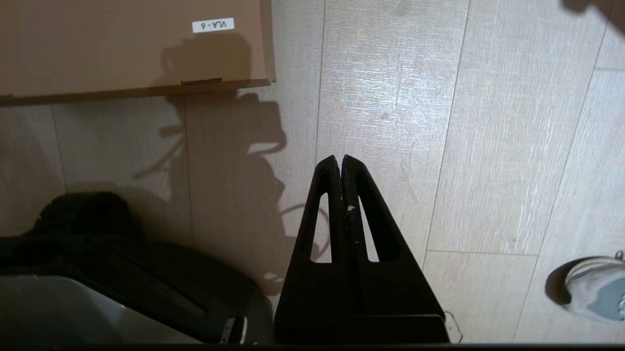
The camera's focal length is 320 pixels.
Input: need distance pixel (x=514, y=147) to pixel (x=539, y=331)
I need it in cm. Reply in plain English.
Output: Somewhere around 39.7cm.
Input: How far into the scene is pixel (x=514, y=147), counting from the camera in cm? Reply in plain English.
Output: I'd estimate 48.2cm.
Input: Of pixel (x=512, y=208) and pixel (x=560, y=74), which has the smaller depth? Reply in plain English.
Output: Pixel (x=560, y=74) is in front.
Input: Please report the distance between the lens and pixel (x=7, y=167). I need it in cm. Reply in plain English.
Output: Estimated at 50.5cm.
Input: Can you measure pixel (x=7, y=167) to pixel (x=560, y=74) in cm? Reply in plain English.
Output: Around 86.3cm.
